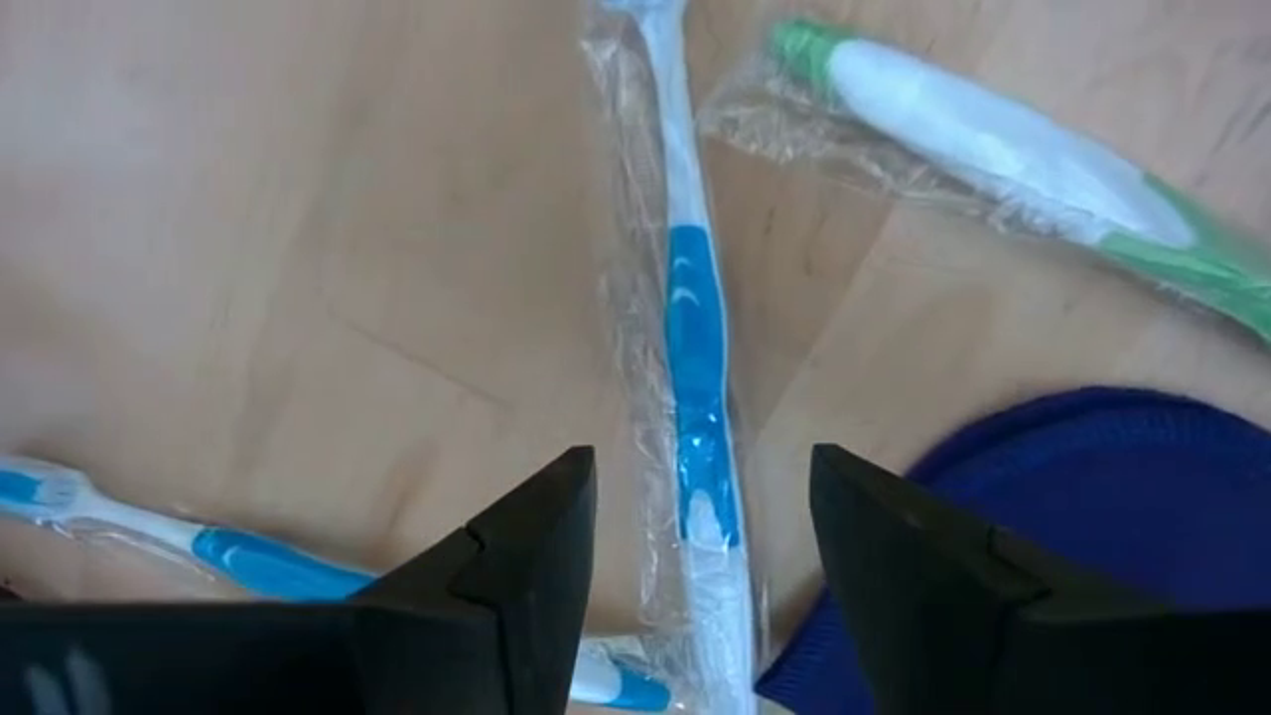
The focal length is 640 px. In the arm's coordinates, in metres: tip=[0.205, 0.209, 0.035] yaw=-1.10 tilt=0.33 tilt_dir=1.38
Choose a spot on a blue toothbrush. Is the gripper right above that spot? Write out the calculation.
Blue toothbrush: at (686, 378)
Going straight down, the gripper lands at: (713, 445)
Error right in the image ≈ -0.005 m
Error up in the image ≈ 0.013 m
Image right, in the arm's axes = (cos(yaw), sin(yaw)) = (cos(-1.10), sin(-1.10)) = (0.454, -0.891)
Image up, in the arm's axes = (-sin(yaw), cos(yaw)) = (0.891, 0.454)
Move = error right × image right + error up × image up = -0.005 × (0.454, -0.891) + 0.013 × (0.891, 0.454) = (0.009, 0.010) m
New position = tip + move = (0.205, 0.209) + (0.009, 0.010) = (0.214, 0.219) m
Length of the move = √(0.009² + 0.010²) = 0.013 m
Lined up (within 0.02 m)? 0.013 < 0.02, so yes
